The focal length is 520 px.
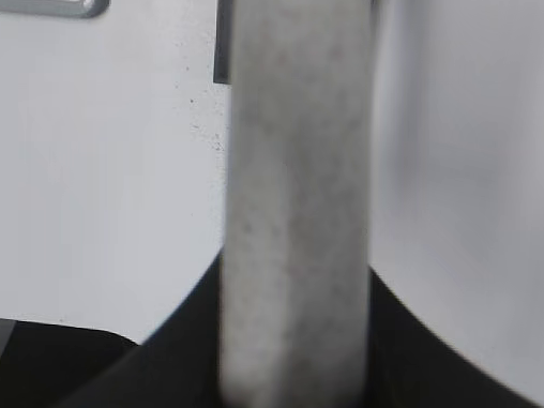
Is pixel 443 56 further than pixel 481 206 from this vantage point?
No

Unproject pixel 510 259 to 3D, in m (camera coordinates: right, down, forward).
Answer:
(0.142, 0.033, 0.311)

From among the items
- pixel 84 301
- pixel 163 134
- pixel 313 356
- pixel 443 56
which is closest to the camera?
pixel 313 356

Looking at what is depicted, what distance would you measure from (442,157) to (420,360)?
232mm

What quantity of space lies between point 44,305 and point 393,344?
305 millimetres

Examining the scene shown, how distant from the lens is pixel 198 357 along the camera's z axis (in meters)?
0.08

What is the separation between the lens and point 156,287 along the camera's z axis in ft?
1.08

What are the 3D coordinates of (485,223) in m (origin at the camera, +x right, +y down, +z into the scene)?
(0.125, 0.011, 0.304)

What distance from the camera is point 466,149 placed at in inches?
11.39

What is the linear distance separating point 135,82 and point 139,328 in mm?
154

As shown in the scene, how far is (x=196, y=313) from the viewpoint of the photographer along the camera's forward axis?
0.305 ft

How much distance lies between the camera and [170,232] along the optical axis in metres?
0.32

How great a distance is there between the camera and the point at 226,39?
27.6 centimetres

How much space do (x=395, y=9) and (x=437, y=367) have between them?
0.757ft

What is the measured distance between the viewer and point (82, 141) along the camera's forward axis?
0.30m

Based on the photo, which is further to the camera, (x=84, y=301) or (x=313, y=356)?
(x=84, y=301)

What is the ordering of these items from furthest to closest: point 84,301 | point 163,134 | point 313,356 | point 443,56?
point 84,301 → point 163,134 → point 443,56 → point 313,356

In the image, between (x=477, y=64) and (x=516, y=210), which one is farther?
(x=516, y=210)

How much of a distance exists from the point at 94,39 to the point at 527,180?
9.87 inches

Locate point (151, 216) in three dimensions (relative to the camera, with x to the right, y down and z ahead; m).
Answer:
(-0.071, 0.007, 0.315)

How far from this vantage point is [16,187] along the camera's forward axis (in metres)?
0.31

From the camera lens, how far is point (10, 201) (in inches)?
12.48

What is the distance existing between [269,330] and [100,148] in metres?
0.25
